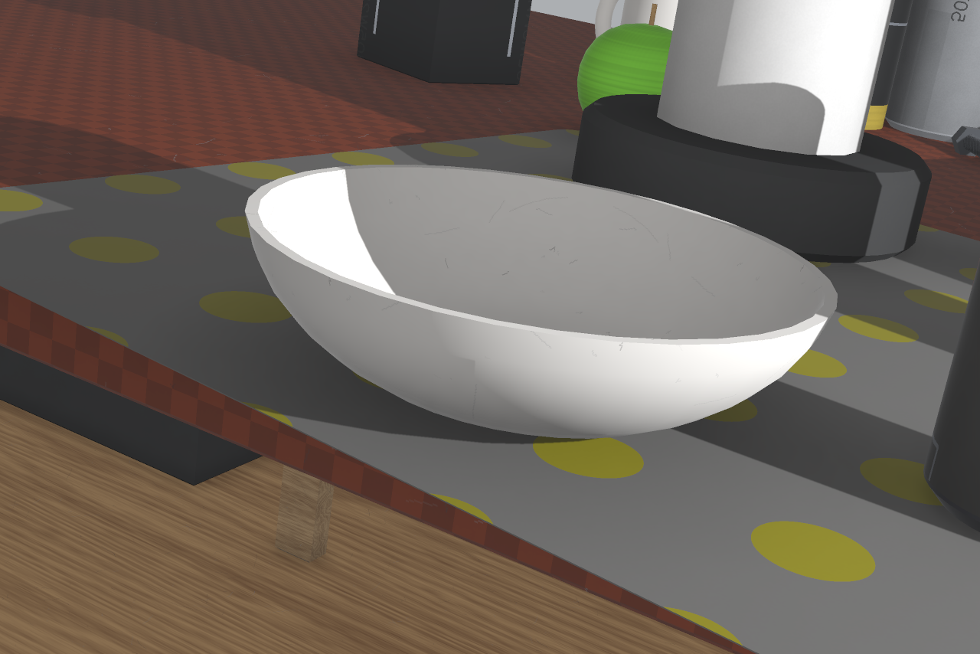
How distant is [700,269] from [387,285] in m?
0.087

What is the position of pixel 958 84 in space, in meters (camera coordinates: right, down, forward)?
(0.283, -0.146, 0.849)

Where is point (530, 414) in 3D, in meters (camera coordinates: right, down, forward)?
(0.008, 0.018, 0.296)

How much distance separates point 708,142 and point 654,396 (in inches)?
10.19

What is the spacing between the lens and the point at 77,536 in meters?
1.865

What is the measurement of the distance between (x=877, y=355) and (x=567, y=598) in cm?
151.8

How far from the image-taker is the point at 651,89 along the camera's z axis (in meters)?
0.666

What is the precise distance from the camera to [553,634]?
1808 millimetres

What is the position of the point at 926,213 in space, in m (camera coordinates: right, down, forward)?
(0.200, -0.052, 0.645)

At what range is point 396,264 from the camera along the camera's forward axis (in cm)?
39.0

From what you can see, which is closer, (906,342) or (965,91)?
(906,342)

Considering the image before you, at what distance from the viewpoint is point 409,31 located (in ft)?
2.607

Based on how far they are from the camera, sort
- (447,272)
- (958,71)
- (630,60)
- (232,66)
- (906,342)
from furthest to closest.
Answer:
(958,71), (232,66), (630,60), (906,342), (447,272)

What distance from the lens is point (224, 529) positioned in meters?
1.943

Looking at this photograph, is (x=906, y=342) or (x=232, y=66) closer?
(x=906, y=342)

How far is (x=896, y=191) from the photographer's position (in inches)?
20.71

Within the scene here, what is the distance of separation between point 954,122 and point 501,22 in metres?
0.285

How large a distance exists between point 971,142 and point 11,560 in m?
1.373

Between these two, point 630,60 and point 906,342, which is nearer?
point 906,342

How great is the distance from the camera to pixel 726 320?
375mm

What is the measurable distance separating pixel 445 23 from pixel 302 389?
18.94 inches

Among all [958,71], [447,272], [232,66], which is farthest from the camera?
[958,71]

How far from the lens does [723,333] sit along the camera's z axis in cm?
37.2
